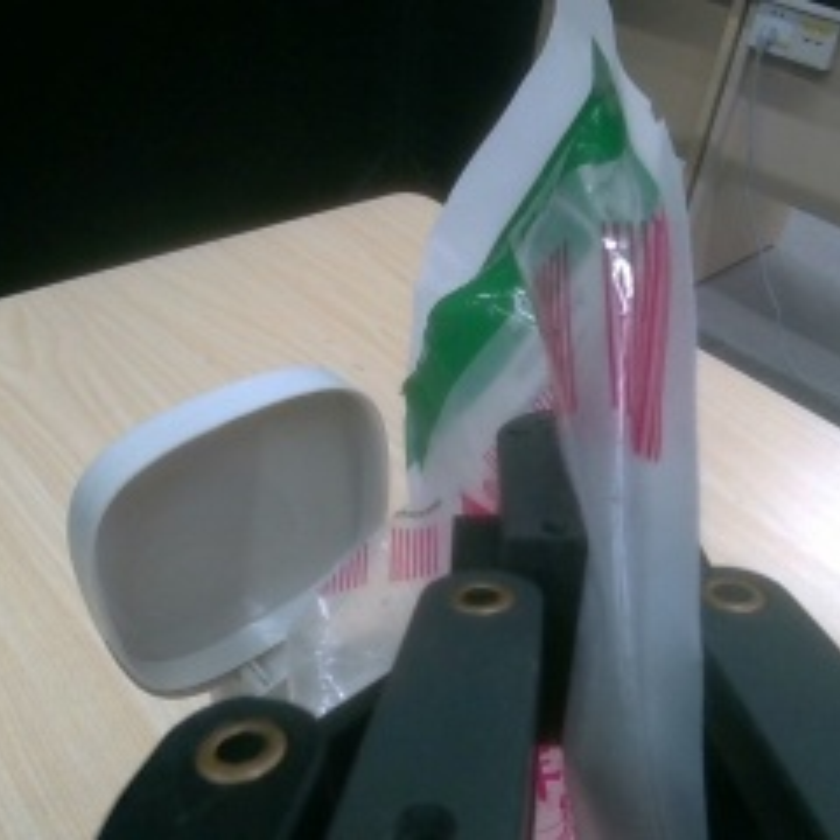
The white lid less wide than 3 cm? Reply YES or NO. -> NO.
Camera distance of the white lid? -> Around 17 cm.
